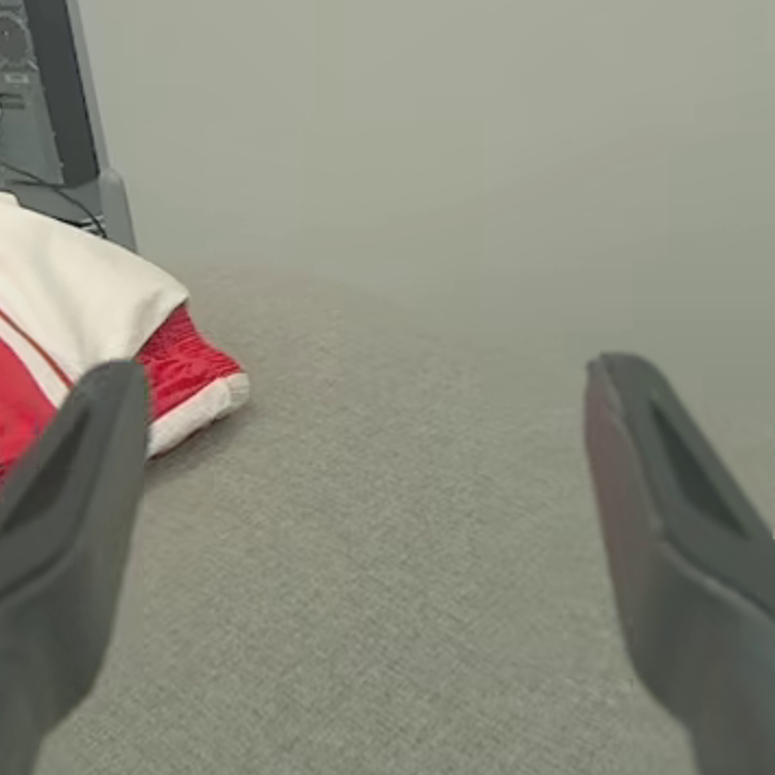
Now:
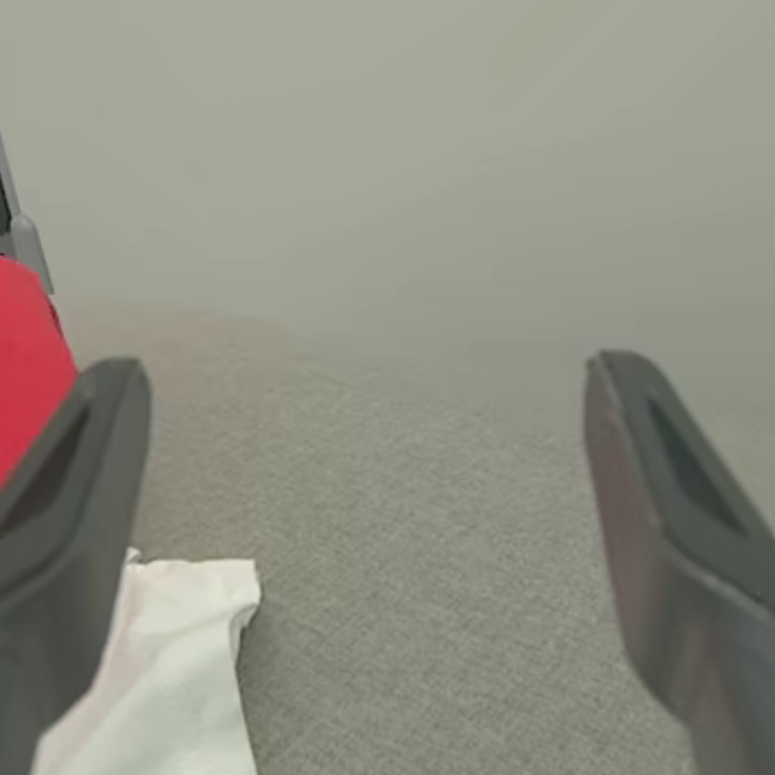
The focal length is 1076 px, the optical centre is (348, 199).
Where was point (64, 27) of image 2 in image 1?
out of view
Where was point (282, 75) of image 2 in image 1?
[384, 43]
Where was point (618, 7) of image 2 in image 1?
out of view
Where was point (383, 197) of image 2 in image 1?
[479, 172]
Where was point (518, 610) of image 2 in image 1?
hidden
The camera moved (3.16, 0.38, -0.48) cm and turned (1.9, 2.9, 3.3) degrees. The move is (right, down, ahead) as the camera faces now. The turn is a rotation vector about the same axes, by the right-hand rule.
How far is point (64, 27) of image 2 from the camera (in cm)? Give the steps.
Match in image 1: out of view, so can't triangulate
Estimated depth ~ 102.1 cm
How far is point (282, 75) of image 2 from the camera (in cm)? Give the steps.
Match in image 1: (384, 43)
Lens distortion: small
Without the rotation = (384, 43) rotated by (-1.9, -2.9, -3.3) degrees = (322, 79)
Disparity in x = 322 - 282 = 40 px
Pixels from centre = 322 - 348 = -26 px
Depth = (focal length * move right - pixels from centre * move ahead) / disparity = (1076 * 3.16 - (-26) * (-0.48)) / 40 = (3400.16 - 12.48) / 40 = 3387.68 / 40 = 84.7 cm
